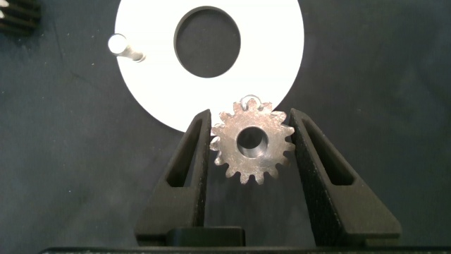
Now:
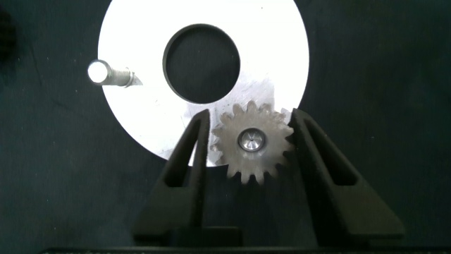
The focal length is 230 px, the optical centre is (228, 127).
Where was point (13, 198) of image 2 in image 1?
[33, 162]
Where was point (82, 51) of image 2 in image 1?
[100, 28]
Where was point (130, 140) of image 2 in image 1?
[140, 110]
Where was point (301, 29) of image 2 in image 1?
[296, 12]
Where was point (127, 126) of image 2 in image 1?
[139, 96]
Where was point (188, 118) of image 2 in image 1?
[193, 92]
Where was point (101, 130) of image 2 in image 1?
[114, 100]
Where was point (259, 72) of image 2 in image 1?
[258, 49]
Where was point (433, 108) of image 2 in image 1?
[411, 85]
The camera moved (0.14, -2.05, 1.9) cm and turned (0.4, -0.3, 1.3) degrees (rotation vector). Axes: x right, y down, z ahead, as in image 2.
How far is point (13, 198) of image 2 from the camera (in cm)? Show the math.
Match in image 1: (33, 162)
Lens distortion: small
Without the rotation = (33, 162) rotated by (-0.4, 0.3, -1.3) degrees = (36, 168)
Disparity in y = 168 − 198 = -30 px
Pixels from centre = 168 − 127 = 41 px
Depth = (focal length × move down − pixels from centre × move ahead) ÷ disparity = (230 × (-2.05) − 41 × 1.9) ÷ (-30) = (-471.5 − 77.9) ÷ (-30) = -549.4 ÷ (-30) = 18.3 cm
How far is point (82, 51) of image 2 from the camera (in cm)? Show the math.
Match in image 1: (100, 28)
Lens distortion: small
Without the rotation = (100, 28) rotated by (-0.4, 0.3, -1.3) degrees = (100, 33)
Disparity in x = 100 − 82 = 18 px
Pixels from centre = 100 − 228 = -128 px
Depth = (focal length × move right − pixels from centre × move ahead) ÷ disparity = (230 × 0.14 − (-128) × 1.9) ÷ 18 = (32.2 − (-243.2)) ÷ 18 = 275.4 ÷ 18 = 15.3 cm
